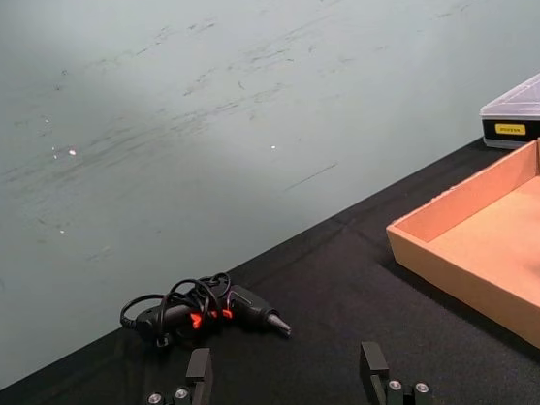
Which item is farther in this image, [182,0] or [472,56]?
[472,56]

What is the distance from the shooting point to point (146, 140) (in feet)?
2.133

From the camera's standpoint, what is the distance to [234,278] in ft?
1.442

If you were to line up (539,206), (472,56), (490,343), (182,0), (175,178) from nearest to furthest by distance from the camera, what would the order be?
(490,343), (539,206), (182,0), (175,178), (472,56)

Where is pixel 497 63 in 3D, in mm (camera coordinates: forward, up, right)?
(818, 300, 490)

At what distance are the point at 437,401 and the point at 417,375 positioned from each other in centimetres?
2.2

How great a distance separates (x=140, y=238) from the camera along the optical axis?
27.27 inches

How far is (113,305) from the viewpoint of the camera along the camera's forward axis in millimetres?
712

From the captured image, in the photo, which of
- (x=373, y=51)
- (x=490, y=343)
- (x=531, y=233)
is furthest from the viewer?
(x=373, y=51)

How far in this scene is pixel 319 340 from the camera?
1.015 feet

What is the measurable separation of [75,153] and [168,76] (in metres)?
0.198

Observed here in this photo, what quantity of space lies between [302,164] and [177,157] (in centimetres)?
23.8

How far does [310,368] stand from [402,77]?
648 mm

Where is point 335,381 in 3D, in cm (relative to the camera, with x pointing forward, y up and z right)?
(27.0, -12.8, 4.7)

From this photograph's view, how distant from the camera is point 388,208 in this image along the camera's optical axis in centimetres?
45.2

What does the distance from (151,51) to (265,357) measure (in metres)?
0.513

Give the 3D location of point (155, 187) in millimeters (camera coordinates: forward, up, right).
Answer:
(676, 26, -202)

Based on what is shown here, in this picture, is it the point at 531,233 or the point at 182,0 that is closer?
the point at 531,233

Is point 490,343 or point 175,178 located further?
point 175,178

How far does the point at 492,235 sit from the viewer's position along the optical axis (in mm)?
342

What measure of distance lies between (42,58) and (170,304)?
0.454 metres

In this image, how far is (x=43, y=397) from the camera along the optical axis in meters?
0.368

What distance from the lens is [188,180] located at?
2.263 ft
